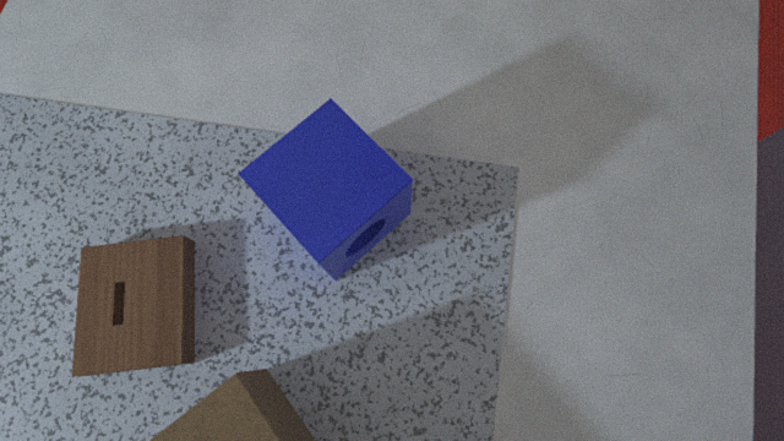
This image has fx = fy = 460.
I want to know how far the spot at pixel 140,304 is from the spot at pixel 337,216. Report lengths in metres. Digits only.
0.13
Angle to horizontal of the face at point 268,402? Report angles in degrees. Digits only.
90
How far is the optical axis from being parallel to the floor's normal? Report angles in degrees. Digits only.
16
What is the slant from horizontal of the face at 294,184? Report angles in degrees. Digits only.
0
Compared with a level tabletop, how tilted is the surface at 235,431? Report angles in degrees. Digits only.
0
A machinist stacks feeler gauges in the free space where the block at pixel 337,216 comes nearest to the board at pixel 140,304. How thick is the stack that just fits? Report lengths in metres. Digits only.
0.05
